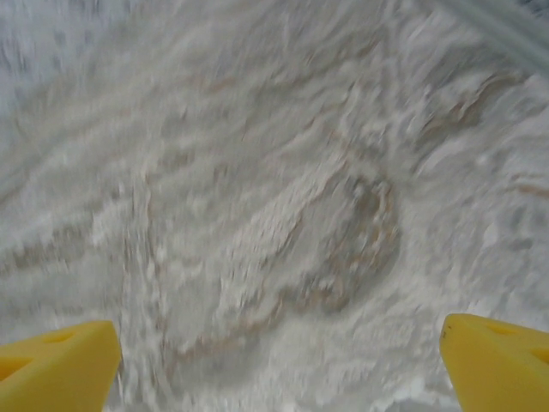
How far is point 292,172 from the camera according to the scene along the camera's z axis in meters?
0.274

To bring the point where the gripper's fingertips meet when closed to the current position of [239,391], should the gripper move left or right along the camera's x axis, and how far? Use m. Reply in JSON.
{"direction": "left", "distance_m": 0.026}

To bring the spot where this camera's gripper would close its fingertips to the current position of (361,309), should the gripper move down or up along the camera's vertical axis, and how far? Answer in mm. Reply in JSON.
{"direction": "down", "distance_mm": 35}

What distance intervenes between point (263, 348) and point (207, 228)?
0.106 metres

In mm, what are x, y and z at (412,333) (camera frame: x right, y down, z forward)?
(88, 82, 215)

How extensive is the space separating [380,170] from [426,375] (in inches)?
5.56

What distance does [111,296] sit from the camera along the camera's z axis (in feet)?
0.952

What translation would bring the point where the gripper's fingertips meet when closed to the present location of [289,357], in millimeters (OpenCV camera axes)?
(9, 70, 139)

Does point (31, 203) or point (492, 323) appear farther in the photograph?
point (31, 203)

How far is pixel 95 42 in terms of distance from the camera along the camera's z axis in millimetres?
406

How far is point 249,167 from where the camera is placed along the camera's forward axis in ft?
0.945

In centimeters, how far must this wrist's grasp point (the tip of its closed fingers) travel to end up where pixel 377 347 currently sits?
15.2

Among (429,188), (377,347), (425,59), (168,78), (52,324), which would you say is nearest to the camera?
(377,347)

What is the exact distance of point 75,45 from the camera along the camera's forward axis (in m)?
0.412

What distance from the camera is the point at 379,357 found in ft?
0.709

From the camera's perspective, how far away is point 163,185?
0.310m

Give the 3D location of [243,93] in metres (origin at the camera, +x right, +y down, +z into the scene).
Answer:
(-0.031, -0.106, 0.314)

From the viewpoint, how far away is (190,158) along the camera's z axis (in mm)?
310

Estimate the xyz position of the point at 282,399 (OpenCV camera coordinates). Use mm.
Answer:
(5, 131, 226)

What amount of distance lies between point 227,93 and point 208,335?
0.711ft

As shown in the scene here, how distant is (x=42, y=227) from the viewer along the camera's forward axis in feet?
1.114

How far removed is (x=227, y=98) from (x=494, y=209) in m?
0.239

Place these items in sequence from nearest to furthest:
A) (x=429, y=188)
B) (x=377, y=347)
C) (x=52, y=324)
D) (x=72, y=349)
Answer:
(x=72, y=349) → (x=377, y=347) → (x=429, y=188) → (x=52, y=324)

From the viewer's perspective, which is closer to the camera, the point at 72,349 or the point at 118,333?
the point at 72,349

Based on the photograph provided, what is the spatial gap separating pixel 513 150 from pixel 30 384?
0.278 metres

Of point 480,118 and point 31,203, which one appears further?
point 31,203

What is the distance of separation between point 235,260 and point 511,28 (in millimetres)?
279
